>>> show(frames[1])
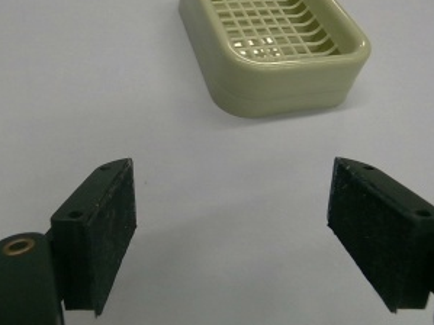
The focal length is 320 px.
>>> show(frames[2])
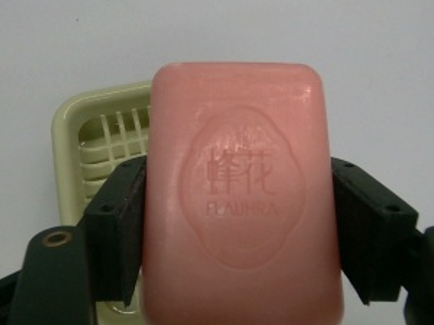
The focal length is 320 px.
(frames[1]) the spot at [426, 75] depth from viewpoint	21.7 centimetres.
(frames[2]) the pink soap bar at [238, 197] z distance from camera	7.9 centimetres.
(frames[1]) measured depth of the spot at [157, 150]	15.1 centimetres.
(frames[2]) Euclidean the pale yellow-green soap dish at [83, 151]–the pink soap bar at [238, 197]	11.5 centimetres.
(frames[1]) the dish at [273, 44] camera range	18.7 centimetres.
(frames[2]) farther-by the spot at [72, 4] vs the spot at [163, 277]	14.5 centimetres.
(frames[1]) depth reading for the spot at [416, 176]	16.6 centimetres.
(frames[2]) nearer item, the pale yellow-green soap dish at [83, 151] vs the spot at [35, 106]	The pale yellow-green soap dish at [83, 151].
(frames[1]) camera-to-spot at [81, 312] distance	10.7 centimetres.
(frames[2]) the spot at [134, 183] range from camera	8.0 centimetres.
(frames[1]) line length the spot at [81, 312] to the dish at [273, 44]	16.7 centimetres.
